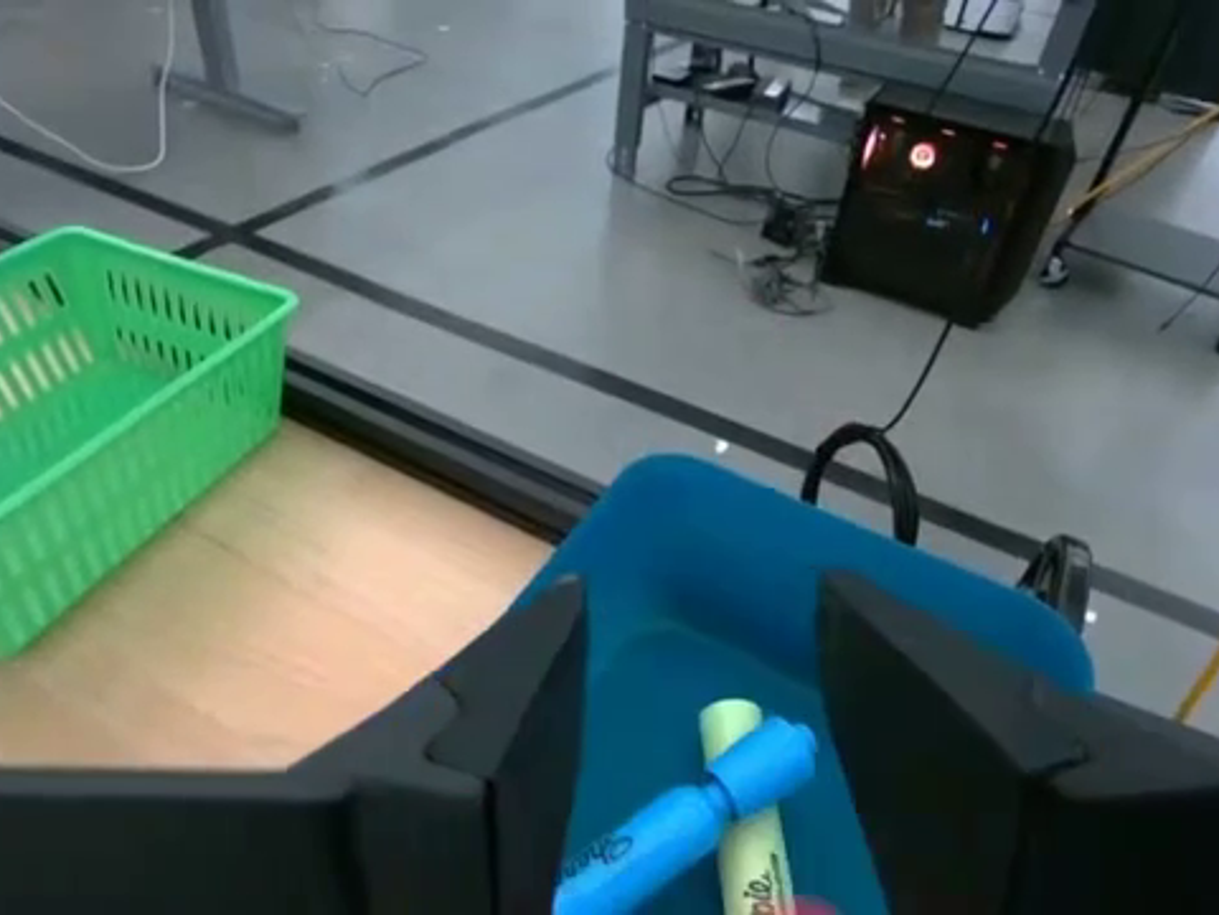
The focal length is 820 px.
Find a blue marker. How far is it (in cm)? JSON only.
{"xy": [666, 840], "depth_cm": 18.7}
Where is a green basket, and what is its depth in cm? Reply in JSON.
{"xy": [34, 405], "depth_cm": 31.4}
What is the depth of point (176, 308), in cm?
31.5
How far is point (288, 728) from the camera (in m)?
0.232
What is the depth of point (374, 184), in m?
2.404
